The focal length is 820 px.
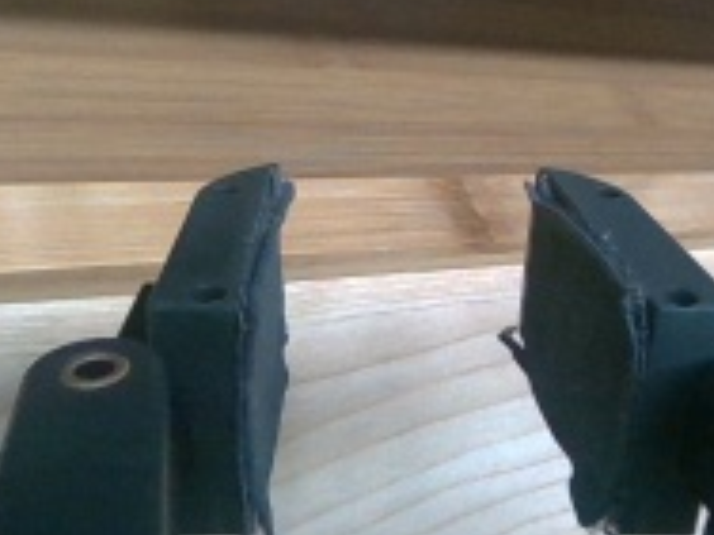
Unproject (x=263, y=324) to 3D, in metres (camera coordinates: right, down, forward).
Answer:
(-0.010, 0.006, 0.086)

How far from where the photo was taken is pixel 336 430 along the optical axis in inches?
6.07

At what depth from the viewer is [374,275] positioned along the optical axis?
180mm

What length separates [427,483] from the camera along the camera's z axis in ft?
0.505

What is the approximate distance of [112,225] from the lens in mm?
152

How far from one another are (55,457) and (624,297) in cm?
5.2

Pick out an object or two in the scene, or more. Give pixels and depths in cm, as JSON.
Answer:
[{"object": "bottom shelf", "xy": [286, 1], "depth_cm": 22.8}]

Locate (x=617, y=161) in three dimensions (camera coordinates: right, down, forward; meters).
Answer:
(0.074, -0.031, 0.237)

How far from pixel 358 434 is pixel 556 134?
0.390 ft

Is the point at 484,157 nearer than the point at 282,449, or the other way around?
the point at 282,449

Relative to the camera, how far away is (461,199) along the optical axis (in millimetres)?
191

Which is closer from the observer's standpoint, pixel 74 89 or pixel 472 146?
pixel 74 89

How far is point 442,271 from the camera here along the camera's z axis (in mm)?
189

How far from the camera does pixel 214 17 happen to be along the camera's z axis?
0.211 meters

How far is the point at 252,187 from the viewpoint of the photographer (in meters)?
0.098

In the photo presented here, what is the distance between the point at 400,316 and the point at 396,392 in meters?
0.019

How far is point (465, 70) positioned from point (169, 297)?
17.8 cm

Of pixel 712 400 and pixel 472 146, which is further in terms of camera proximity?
pixel 472 146
